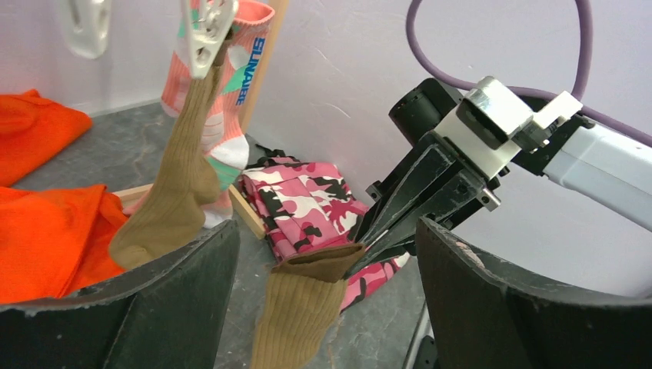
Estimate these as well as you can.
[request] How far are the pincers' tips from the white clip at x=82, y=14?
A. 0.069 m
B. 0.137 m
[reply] B
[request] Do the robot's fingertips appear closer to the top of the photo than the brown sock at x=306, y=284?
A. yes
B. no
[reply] A
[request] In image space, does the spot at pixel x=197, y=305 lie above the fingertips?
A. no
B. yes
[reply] A
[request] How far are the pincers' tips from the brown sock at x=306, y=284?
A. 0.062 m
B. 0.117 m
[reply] B
